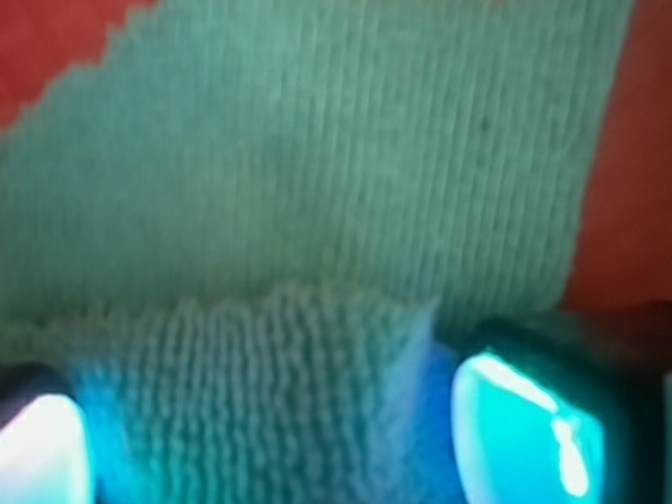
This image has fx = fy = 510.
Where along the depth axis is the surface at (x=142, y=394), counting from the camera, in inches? 2.8
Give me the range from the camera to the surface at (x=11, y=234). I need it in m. 0.069
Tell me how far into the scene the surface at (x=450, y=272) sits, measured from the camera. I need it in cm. 7.4
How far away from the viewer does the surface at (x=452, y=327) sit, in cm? 7.4
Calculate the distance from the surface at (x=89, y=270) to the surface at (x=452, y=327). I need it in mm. 52
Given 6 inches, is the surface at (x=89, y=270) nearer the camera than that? yep
